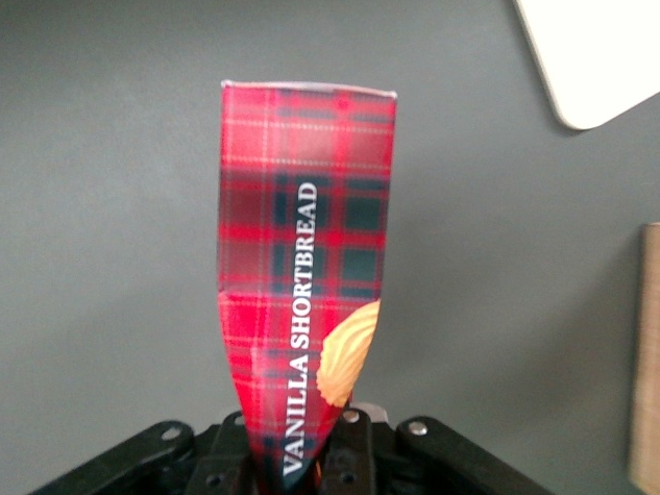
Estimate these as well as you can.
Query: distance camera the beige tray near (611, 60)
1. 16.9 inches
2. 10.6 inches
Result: 1.
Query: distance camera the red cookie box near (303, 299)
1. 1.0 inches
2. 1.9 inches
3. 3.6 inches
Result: 3.
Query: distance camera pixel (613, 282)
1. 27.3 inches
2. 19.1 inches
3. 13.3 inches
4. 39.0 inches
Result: 2.
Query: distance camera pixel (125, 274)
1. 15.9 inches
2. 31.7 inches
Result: 1.
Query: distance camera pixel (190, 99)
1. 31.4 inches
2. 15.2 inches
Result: 2.
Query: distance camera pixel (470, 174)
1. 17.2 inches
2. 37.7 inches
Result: 1.
